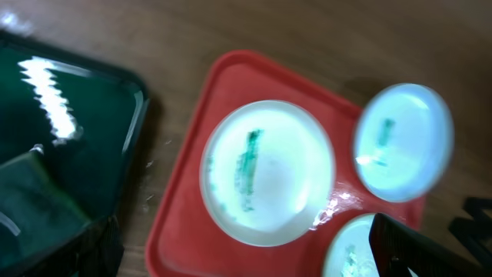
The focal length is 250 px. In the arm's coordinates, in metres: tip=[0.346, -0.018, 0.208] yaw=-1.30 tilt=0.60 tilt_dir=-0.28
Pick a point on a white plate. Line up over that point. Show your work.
White plate: at (264, 210)
Spot straight below the gripper: (184, 174)
Gap right in the picture ≈ 0.105 m
Gap up in the picture ≈ -0.050 m
Picture right, in the arm's axes = (cos(yaw), sin(yaw)) = (cos(-1.30), sin(-1.30)) = (0.267, -0.964)
Picture up, in the arm's axes = (-sin(yaw), cos(yaw)) = (0.964, 0.267)
Move = gap right · picture right + gap up · picture up = 0.105 · (0.267, -0.964) + (-0.050) · (0.964, 0.267) = (-0.020, -0.115) m
Goal = tip + move = (0.346, -0.018) + (-0.020, -0.115) = (0.326, -0.133) m
Distance to move = √((-0.020)² + (-0.115)²) = 0.117 m
Already lined up (within 0.02 m)? 0.117 ≥ 0.02, so no
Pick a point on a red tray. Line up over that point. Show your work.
Red tray: at (192, 250)
Spot straight below the gripper: (184, 174)
Gap right in the picture ≈ 0.013 m
Gap up in the picture ≈ -0.093 m
Picture right, in the arm's axes = (cos(yaw), sin(yaw)) = (cos(-1.30), sin(-1.30)) = (0.267, -0.964)
Picture up, in the arm's axes = (-sin(yaw), cos(yaw)) = (0.964, 0.267)
Move = gap right · picture right + gap up · picture up = 0.013 · (0.267, -0.964) + (-0.093) · (0.964, 0.267) = (-0.086, -0.037) m
Goal = tip + move = (0.346, -0.018) + (-0.086, -0.037) = (0.260, -0.055) m
Distance to move = √((-0.086)² + (-0.037)²) = 0.094 m
Already lined up (within 0.02 m)? 0.094 ≥ 0.02, so no
